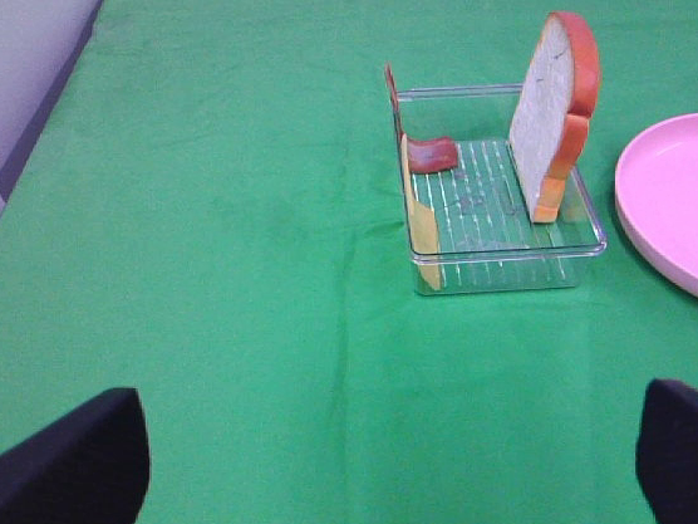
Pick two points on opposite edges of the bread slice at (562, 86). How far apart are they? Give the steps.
Actual size ~ 13.9 cm
Opposite edges: (526, 203), (583, 19)
Size in pixels = sqrt((583 - 526)**2 + (203 - 19)**2) = 193 px
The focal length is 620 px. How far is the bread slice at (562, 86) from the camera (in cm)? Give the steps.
Distance = focal length * actual size / size in pixels = 620 * 13.9 / 193 = 44.7 cm
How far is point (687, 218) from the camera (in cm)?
48.7
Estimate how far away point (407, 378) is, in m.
0.40
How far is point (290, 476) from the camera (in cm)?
36.1
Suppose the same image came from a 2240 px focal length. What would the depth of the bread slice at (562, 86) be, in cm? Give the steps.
Distance = focal length * actual size / size in pixels = 2240 * 13.9 / 193 = 161.3 cm
